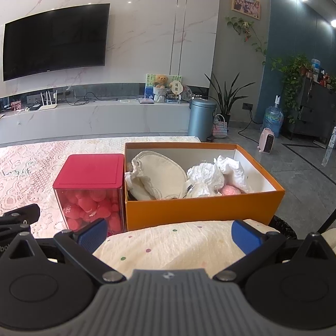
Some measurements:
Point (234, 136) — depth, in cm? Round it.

212

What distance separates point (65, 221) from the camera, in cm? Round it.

31

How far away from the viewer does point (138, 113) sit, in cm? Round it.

184

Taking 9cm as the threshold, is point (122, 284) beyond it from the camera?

no

